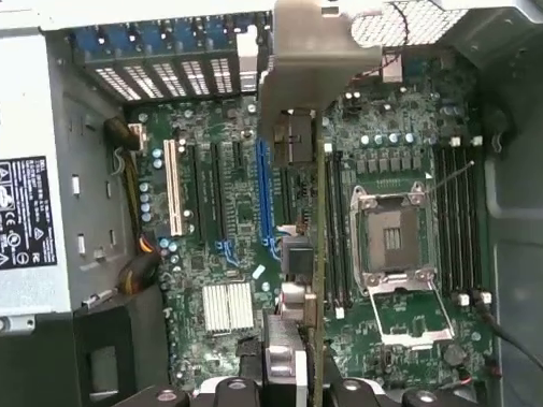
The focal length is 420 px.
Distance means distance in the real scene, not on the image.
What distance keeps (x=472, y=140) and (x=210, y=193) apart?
24.1 cm

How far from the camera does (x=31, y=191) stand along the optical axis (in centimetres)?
24.3

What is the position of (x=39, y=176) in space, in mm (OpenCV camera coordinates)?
(-136, -16, 244)

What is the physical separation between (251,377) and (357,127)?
319 millimetres

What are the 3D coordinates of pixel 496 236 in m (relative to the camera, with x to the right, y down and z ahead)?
(0.208, 0.031, 0.393)

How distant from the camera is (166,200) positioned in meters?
0.390

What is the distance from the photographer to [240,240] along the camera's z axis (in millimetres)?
391

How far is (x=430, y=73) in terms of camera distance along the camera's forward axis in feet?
1.319

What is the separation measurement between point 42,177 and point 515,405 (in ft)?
1.391

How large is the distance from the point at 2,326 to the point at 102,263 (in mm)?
78

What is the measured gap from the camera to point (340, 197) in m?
0.394

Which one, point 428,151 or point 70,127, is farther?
point 428,151

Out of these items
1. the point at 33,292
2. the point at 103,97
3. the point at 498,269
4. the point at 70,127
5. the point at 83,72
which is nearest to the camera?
the point at 33,292

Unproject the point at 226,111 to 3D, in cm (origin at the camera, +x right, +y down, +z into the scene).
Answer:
(-4.2, -8.5, 39.5)

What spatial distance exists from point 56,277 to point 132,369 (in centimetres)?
8.3

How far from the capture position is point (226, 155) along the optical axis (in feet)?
1.290

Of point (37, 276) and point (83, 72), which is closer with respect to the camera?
point (37, 276)

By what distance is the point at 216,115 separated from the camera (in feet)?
1.295

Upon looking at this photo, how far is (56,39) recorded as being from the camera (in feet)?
0.854

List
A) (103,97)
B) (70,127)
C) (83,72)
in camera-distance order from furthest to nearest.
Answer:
1. (103,97)
2. (83,72)
3. (70,127)

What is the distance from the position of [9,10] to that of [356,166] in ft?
0.935

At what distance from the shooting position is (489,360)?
1.303 feet

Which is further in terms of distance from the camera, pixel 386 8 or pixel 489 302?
pixel 489 302
